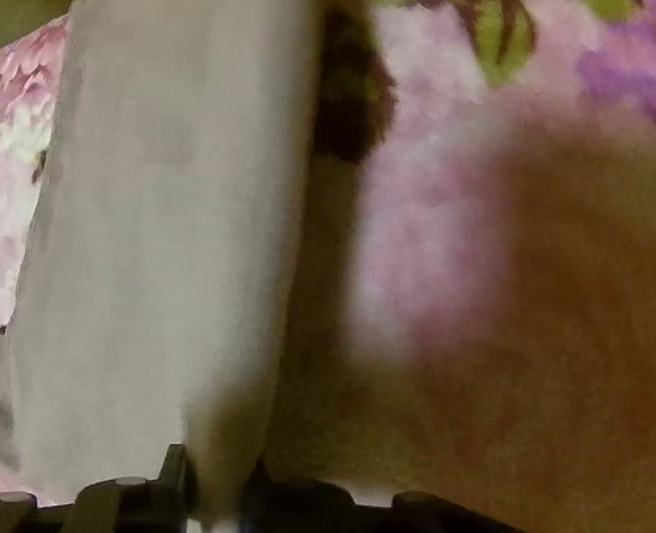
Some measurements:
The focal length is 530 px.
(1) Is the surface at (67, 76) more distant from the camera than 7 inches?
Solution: yes
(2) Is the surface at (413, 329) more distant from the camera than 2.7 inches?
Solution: yes
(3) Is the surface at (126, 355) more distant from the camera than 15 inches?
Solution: no
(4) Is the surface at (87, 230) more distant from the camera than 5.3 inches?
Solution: yes
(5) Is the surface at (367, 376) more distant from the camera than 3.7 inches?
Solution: yes
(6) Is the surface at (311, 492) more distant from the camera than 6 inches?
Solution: no
